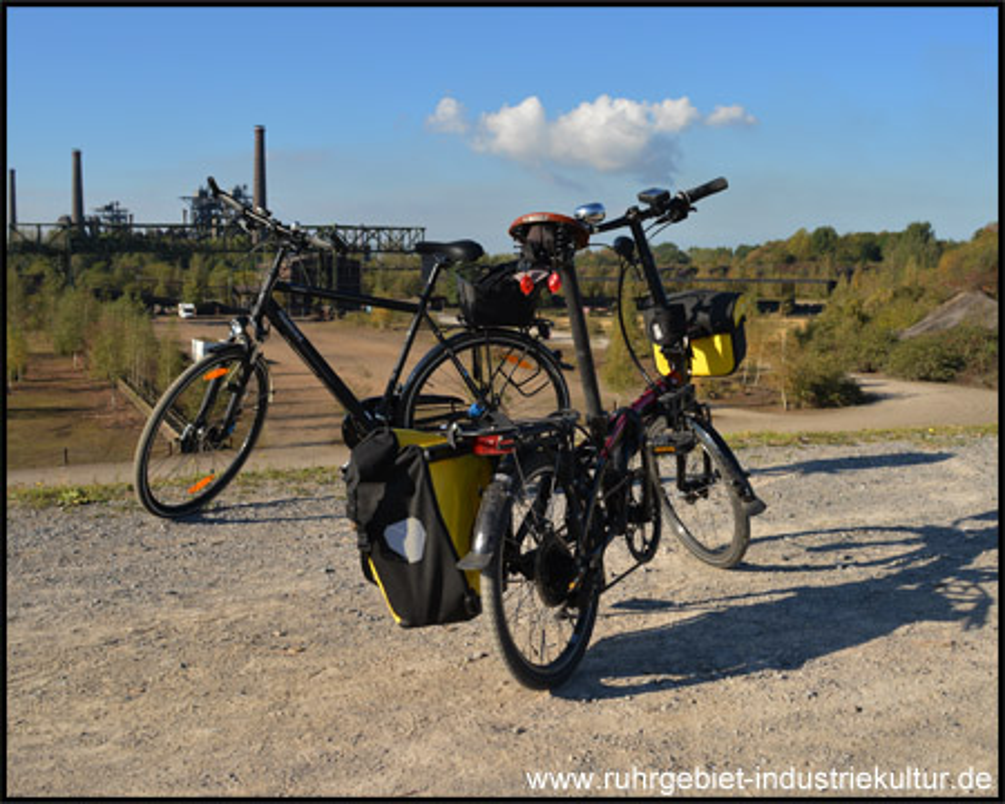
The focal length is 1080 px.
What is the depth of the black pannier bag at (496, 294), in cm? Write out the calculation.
Edge pixels: (457, 293), (537, 293)
Physical size ~ 37.0 cm
Apparent size = 537 - 457 = 80 px
Depth = focal length * physical size / apparent size = 1080 * 37.0 / 80 = 499.5 cm
